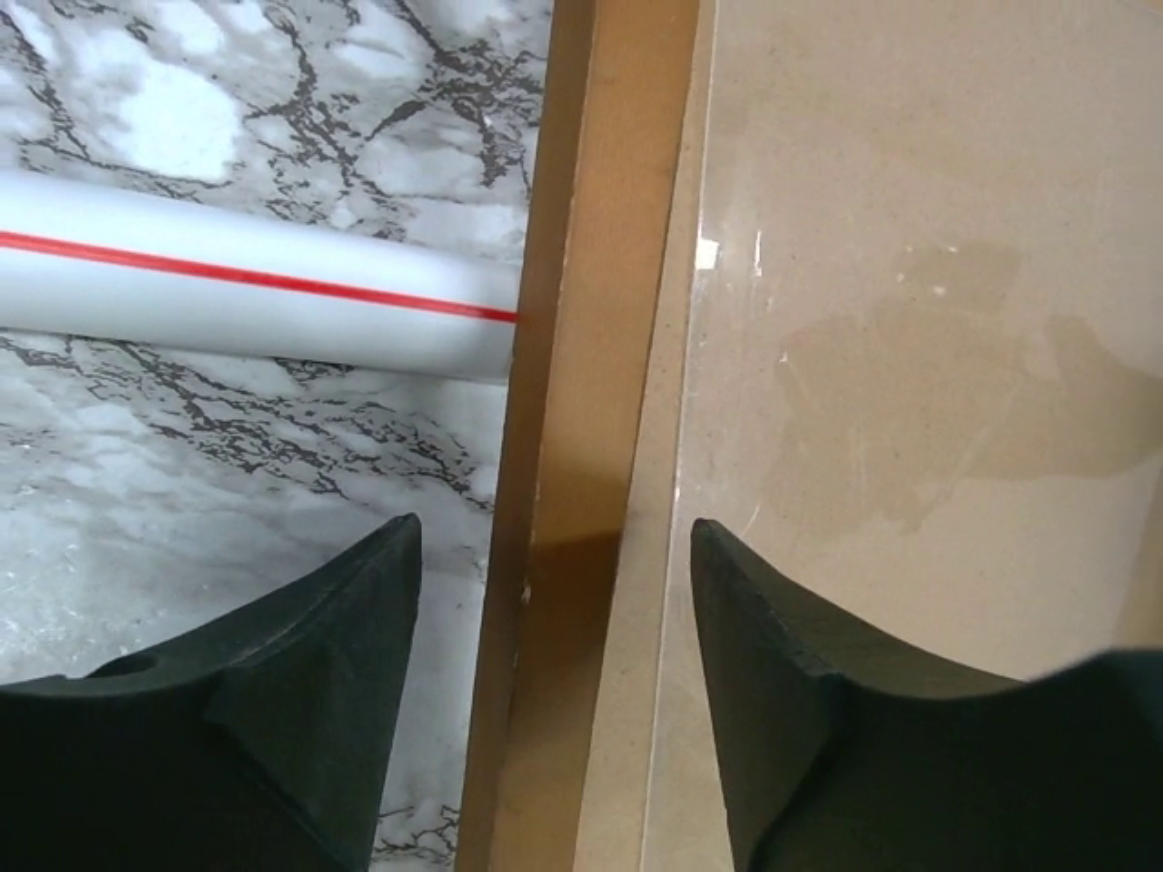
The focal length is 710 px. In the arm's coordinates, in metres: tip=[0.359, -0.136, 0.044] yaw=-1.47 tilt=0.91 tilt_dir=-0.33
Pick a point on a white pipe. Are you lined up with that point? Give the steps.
White pipe: pixel (99, 262)
Where the gripper would land, going straight down: (555, 535)
Offset right in the picture ≈ -0.077 m
Offset up in the picture ≈ 0.050 m
Picture right, in the arm's axes = (cos(yaw), sin(yaw)) = (cos(-1.47), sin(-1.47)) = (0.101, -0.995)
Picture up, in the arm's axes = (-sin(yaw), cos(yaw)) = (0.995, 0.101)
Move = offset right × picture right + offset up × picture up = -0.077 × (0.101, -0.995) + 0.050 × (0.995, 0.101) = (0.042, 0.082) m
New position = tip + move = (0.359, -0.136) + (0.042, 0.082) = (0.401, -0.054) m
Distance to move = √(0.042² + 0.082²) = 0.092 m
Lined up (within 0.02 m)? 0.092 ≥ 0.02, so no
